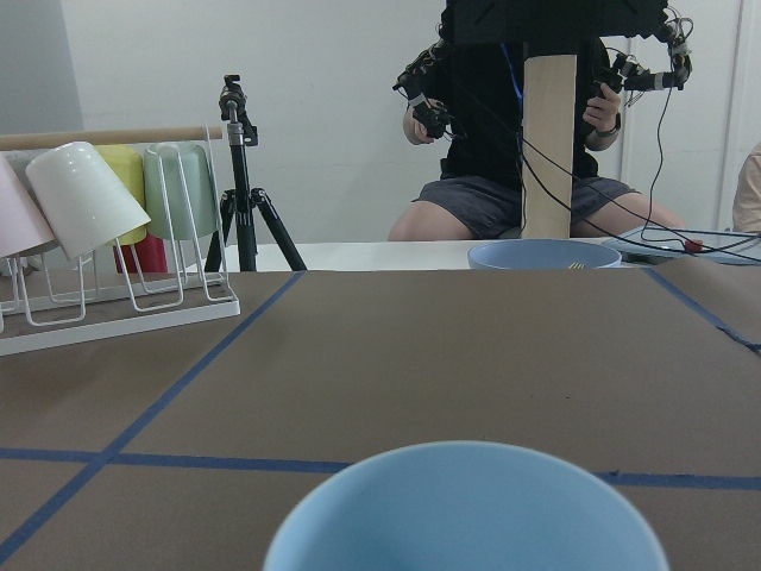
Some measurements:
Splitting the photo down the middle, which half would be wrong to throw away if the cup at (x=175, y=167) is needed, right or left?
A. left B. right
A. left
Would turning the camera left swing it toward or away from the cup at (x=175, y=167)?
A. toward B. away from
A. toward
